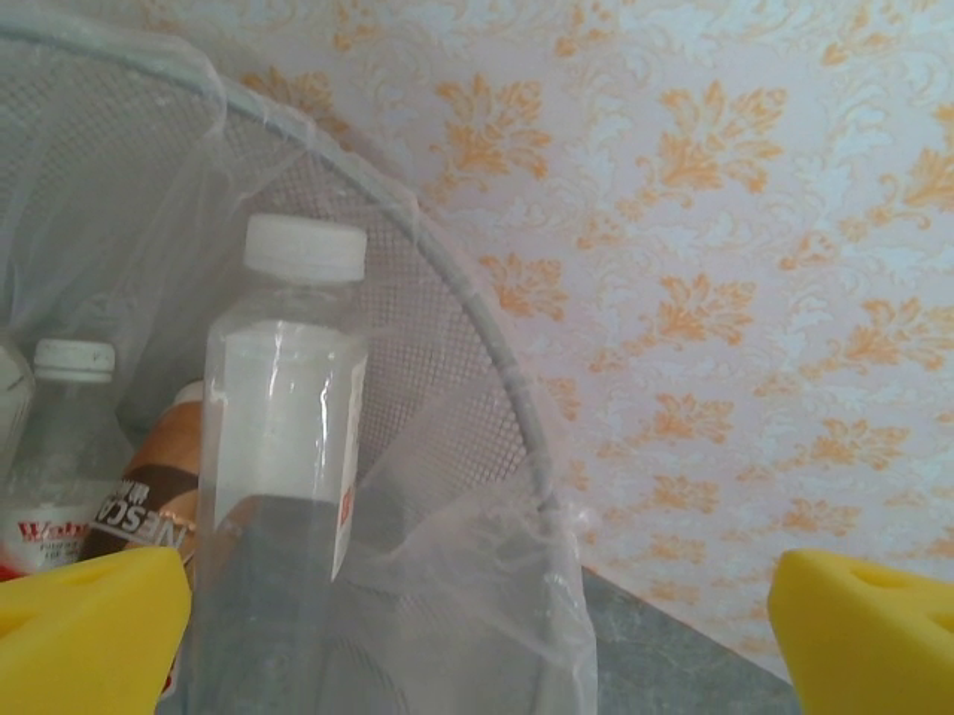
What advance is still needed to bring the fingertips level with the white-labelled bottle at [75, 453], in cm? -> Looks like 14.5cm.
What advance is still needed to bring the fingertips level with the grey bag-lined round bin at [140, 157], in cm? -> Looks like 13.1cm.
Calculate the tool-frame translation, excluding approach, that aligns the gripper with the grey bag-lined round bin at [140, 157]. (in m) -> Go 0.112m left and 0.048m up.
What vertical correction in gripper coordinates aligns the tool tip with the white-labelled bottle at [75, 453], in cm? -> The gripper should go 8.1cm down.
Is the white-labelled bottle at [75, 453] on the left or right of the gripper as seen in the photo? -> Hmm, left.
